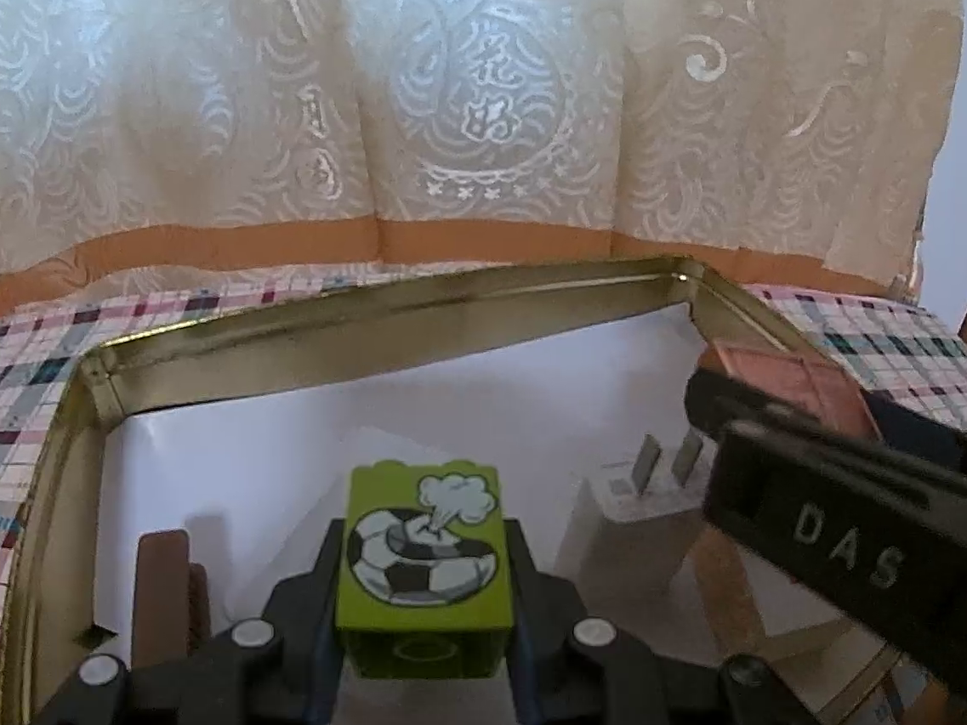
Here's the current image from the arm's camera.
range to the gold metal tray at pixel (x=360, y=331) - 211 mm.
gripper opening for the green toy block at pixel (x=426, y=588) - 31 mm.
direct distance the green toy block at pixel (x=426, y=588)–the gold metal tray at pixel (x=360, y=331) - 140 mm.
